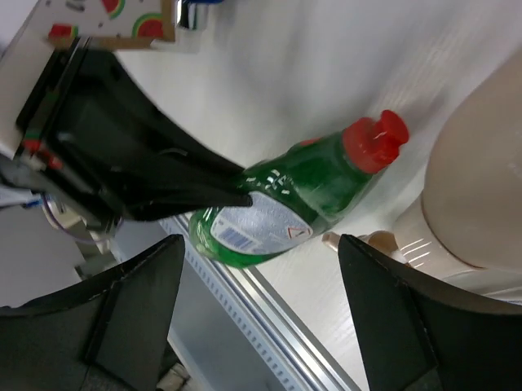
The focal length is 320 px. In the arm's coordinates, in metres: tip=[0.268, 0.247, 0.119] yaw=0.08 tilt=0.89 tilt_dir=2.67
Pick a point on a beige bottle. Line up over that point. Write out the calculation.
Beige bottle: at (481, 187)
Going straight down, the gripper lands at: (337, 199)
Gap right in the image: about 0.070 m
Gap up in the image: about 0.033 m
Image right, in the arm's axes = (cos(yaw), sin(yaw)) = (cos(0.08), sin(0.08)) = (0.997, 0.080)
Image up, in the arm's axes = (-sin(yaw), cos(yaw)) = (-0.080, 0.997)
Move = gap right * image right + gap up * image up = 0.070 * (0.997, 0.080) + 0.033 * (-0.080, 0.997) = (0.067, 0.039) m
New position = tip + move = (0.268, 0.247) + (0.067, 0.039) = (0.335, 0.286) m
Distance to move = sqrt(0.067^2 + 0.039^2) = 0.078 m
Already lined up (within 0.02 m)? 0.078 >= 0.02, so no
